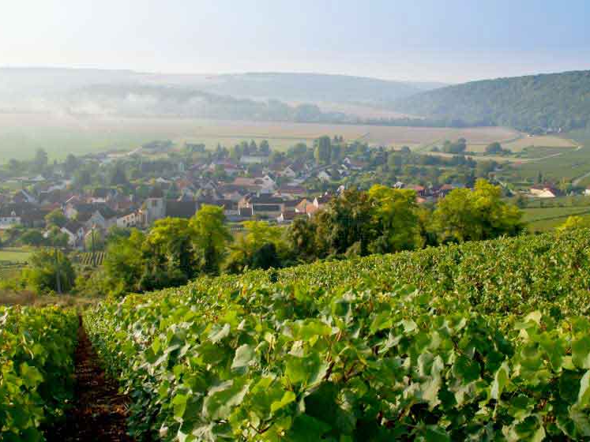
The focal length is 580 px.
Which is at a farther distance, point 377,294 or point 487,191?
point 487,191

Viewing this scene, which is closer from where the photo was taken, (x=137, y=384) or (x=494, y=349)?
(x=494, y=349)

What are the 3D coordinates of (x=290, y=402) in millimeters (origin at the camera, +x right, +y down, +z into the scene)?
(-19, 736, 2331)

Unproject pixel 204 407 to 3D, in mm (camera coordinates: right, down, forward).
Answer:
(-404, 840, 2601)

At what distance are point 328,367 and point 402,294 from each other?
2552 mm

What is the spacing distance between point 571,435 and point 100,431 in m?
7.09

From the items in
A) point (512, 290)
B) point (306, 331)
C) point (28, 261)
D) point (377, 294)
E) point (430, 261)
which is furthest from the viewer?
point (28, 261)

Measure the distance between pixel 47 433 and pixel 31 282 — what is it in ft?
197

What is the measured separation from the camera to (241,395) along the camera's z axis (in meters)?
2.43

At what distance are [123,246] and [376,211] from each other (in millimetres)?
23352

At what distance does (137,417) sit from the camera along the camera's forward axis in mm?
6119

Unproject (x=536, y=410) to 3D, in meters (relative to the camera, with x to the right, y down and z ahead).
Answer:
(1.08, 0.85, 2.55)

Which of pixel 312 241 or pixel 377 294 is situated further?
pixel 312 241

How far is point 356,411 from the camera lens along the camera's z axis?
261cm

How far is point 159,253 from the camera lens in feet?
164

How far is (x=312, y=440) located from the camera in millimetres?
2237

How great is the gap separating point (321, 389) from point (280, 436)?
0.26 meters

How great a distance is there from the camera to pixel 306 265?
24.4 metres

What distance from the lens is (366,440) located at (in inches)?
102

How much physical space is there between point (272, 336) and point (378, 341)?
0.77 metres

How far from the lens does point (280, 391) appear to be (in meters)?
2.34

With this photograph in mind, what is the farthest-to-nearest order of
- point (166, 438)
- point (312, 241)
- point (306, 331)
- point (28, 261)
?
point (28, 261), point (312, 241), point (166, 438), point (306, 331)

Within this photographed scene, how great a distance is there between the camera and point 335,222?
42205mm
